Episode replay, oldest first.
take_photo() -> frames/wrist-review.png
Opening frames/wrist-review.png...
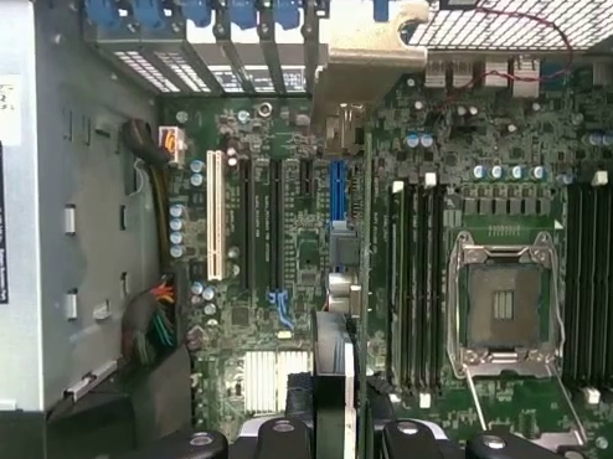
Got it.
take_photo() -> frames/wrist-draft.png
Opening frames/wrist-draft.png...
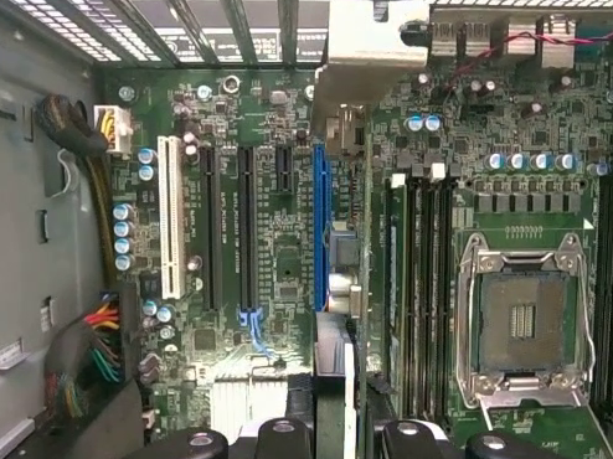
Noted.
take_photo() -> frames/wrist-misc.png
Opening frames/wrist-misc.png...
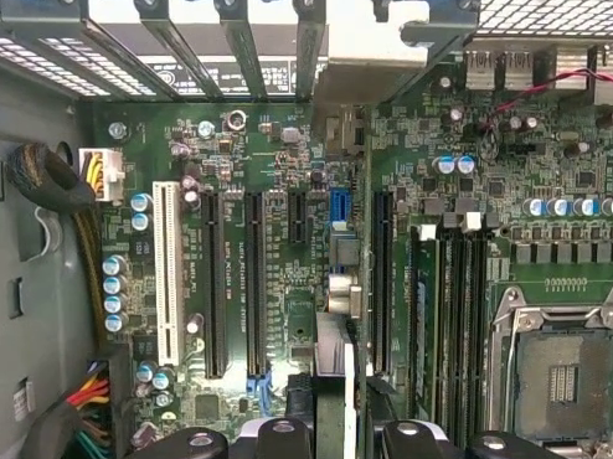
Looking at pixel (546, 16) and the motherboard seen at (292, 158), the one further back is the motherboard seen at (292, 158).
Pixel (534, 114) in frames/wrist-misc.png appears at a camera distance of 237 mm.
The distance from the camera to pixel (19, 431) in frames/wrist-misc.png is 179 mm.
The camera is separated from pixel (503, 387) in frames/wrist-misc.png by 245 mm.
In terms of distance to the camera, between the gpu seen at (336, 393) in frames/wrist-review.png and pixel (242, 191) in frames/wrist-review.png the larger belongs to pixel (242, 191) in frames/wrist-review.png.
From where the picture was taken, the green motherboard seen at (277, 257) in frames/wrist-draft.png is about 274 mm away.
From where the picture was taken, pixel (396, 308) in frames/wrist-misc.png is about 242 mm away.
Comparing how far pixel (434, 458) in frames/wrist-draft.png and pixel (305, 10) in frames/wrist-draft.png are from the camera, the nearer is pixel (434, 458) in frames/wrist-draft.png.
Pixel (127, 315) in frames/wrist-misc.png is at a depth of 237 mm.
